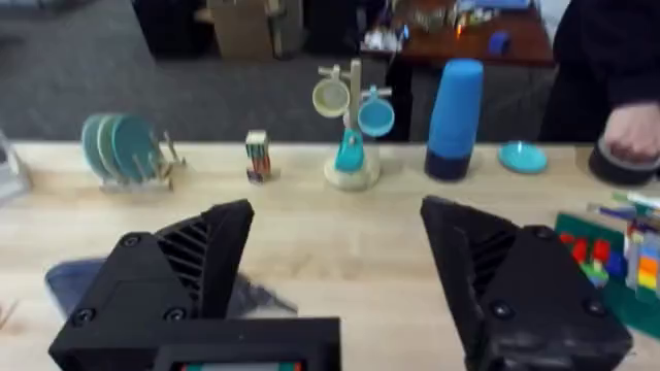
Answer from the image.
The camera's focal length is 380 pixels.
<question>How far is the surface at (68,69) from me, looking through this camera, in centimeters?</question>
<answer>324.4 centimeters.</answer>
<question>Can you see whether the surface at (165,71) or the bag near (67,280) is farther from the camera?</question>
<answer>The surface at (165,71).</answer>
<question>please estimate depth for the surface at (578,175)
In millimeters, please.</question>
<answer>644 millimeters.</answer>
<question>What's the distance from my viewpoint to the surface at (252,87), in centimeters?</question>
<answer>287.1 centimeters.</answer>
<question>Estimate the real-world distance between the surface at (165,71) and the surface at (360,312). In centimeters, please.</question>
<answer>322.4 centimeters.</answer>
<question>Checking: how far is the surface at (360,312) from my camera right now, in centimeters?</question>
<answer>46.7 centimeters.</answer>
